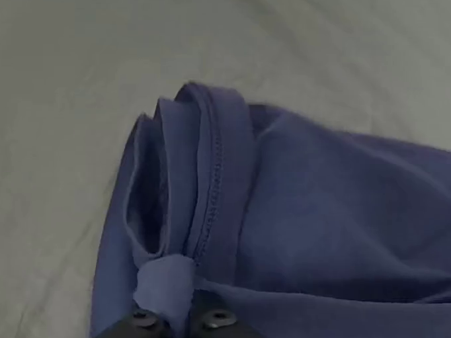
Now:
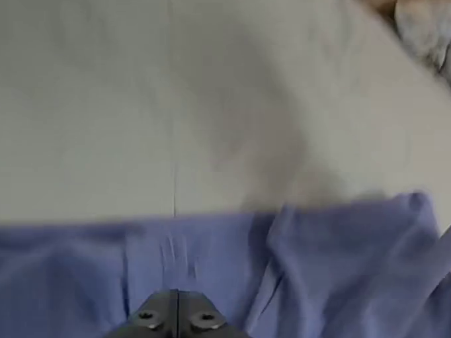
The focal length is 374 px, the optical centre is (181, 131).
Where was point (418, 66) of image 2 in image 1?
out of view
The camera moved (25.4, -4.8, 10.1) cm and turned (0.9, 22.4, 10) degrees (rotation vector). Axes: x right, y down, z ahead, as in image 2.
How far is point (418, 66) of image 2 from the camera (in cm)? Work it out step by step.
In image 1: out of view, so can't triangulate
Estimated depth ≈ 55.3 cm
